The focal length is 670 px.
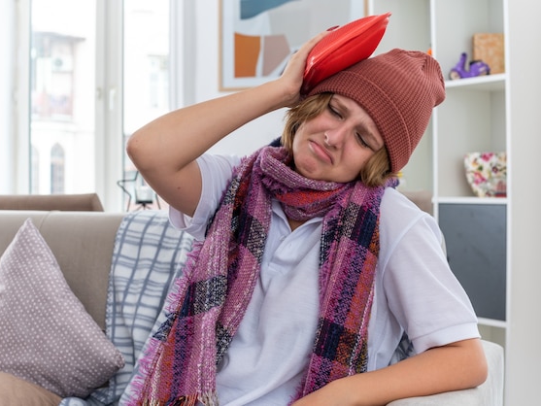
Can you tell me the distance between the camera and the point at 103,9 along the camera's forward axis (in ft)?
13.6

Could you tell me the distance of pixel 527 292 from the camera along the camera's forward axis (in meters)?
2.27

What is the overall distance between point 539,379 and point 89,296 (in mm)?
1556

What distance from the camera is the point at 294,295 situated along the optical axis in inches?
49.0

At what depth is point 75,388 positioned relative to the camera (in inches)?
72.3

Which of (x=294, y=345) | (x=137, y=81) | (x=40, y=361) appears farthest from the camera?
(x=137, y=81)

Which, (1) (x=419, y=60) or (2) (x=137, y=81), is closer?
(1) (x=419, y=60)

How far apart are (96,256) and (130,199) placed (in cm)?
211

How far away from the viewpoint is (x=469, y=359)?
3.72 ft

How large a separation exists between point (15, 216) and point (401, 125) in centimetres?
143

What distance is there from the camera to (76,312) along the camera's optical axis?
188cm

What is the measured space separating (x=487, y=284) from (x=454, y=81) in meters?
0.74

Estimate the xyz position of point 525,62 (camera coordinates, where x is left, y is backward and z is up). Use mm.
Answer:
(-868, -2259, 477)

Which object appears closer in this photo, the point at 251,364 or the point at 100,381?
the point at 251,364

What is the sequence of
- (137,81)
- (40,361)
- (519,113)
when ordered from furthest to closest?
(137,81) → (519,113) → (40,361)

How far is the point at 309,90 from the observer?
1320 mm

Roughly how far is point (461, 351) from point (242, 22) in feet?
9.41

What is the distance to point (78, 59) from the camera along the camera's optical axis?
4.26m

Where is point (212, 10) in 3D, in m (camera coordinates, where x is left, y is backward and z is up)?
(0.33, -3.77, 1.09)

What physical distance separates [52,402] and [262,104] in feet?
3.45

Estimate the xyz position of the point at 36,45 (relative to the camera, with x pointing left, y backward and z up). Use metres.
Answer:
(1.53, -4.37, 1.03)

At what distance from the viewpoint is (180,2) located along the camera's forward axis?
12.5 feet

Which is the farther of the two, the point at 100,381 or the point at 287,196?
the point at 100,381
